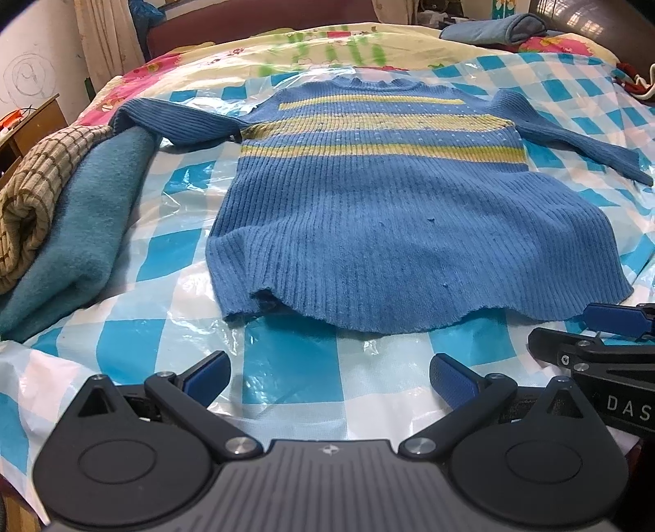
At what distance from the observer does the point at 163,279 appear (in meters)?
0.209

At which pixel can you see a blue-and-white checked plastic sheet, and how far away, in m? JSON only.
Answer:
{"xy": [286, 368], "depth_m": 0.166}

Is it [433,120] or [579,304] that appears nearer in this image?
[579,304]

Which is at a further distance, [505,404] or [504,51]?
[504,51]

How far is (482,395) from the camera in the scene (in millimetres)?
78

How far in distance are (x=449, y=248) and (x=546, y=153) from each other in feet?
0.901

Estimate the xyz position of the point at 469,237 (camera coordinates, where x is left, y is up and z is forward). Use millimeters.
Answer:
(-99, 33, 199)

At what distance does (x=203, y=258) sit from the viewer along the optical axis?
0.230m

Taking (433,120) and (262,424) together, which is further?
(433,120)

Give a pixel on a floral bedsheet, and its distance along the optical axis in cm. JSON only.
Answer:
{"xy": [327, 44], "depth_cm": 54.6}

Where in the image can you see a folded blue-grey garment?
(499, 29)

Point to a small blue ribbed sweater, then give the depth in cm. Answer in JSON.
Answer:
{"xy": [389, 228], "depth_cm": 21.8}

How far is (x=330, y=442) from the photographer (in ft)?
0.204

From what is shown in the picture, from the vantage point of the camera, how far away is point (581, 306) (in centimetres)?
15.9

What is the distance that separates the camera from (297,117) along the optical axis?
36.1cm

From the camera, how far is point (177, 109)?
1.047 ft

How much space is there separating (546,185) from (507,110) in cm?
18.6

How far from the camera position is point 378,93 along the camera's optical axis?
392 millimetres

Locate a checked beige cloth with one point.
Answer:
(37, 192)

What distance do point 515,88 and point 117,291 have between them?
0.710m

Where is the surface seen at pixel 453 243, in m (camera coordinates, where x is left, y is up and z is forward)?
(-0.085, 0.028, 0.198)

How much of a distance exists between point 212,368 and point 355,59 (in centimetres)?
67.9
